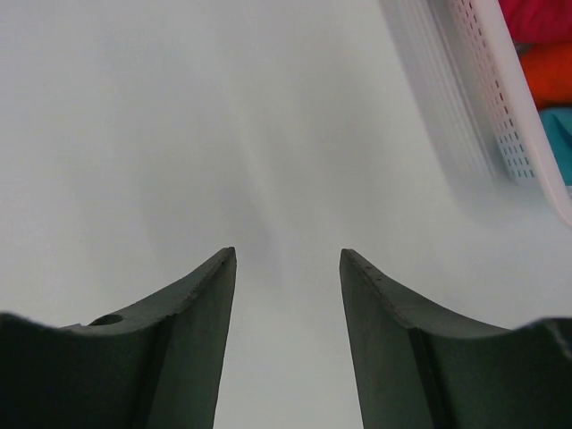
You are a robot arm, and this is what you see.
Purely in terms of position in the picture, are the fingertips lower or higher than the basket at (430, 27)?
Lower

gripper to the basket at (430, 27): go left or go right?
Right

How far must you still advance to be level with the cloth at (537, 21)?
0.194 m

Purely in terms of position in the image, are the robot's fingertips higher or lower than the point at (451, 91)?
Lower

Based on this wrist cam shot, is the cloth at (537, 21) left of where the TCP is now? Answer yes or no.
No

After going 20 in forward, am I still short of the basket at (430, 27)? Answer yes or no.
No

